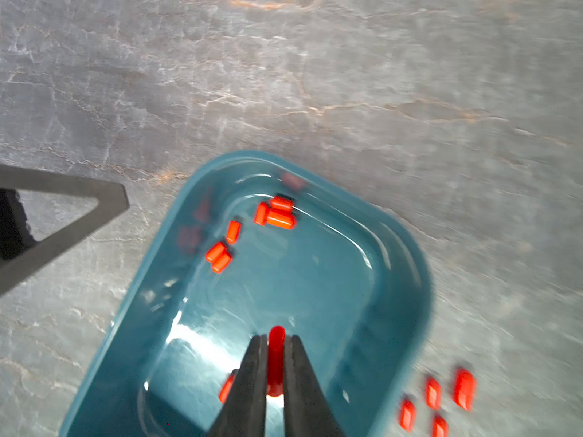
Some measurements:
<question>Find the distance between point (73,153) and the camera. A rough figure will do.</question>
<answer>about 9 in</answer>
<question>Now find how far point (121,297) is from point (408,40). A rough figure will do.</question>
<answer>about 13 in</answer>
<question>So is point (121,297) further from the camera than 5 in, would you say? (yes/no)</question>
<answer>yes</answer>
